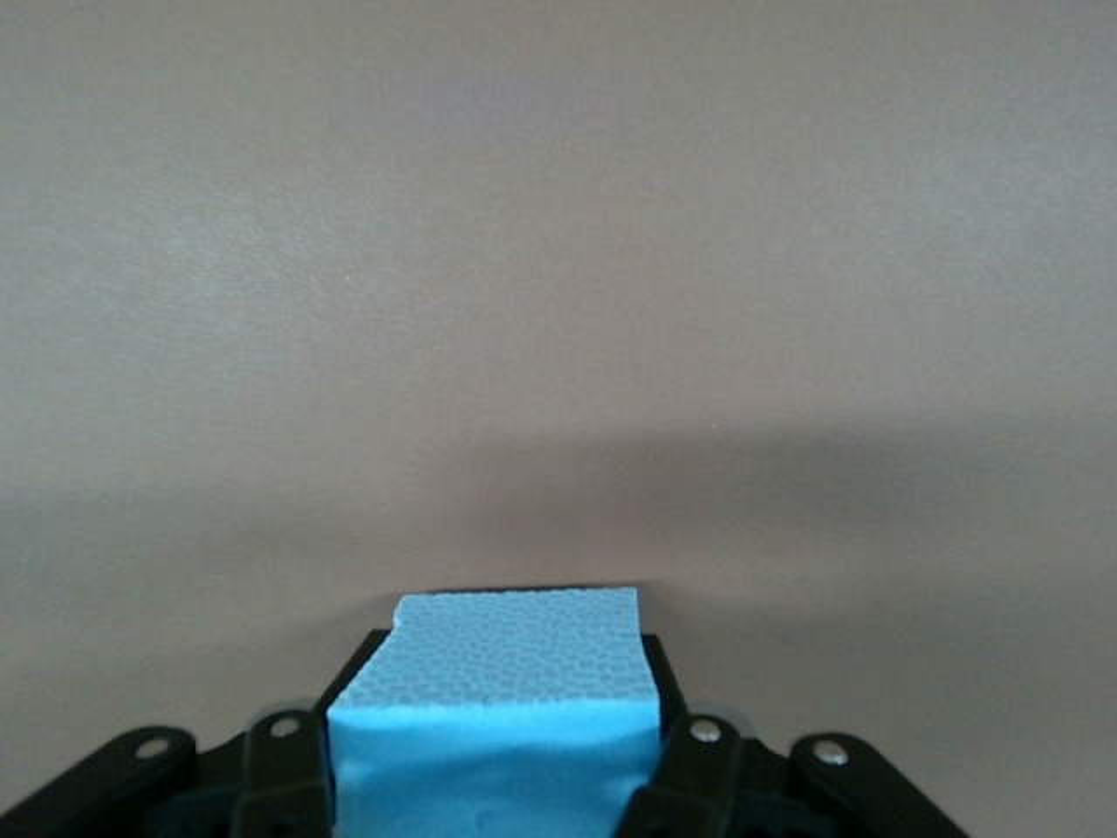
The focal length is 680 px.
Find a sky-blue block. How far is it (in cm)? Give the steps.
Location: (501, 714)
Endpoints: (328, 713), (658, 713)
Apparent size = 658 - 328 = 330 px
True size ≈ 5.9 cm
Depth = focal length × true size / apparent size = 680 × 5.9 / 330 = 12.2 cm
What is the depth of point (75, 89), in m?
0.167
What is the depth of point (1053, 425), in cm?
17.9
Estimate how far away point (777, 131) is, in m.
0.172
